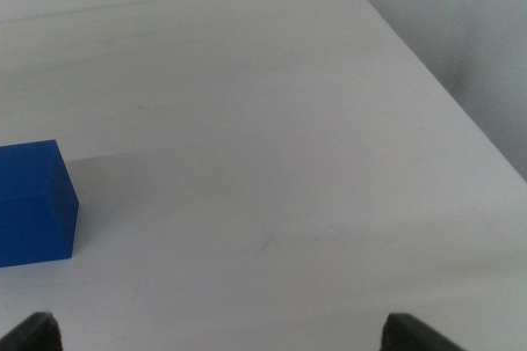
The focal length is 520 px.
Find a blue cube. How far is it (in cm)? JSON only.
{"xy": [15, 203], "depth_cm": 27.5}
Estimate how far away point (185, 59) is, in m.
0.48
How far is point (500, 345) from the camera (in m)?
0.24
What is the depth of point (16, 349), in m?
0.09
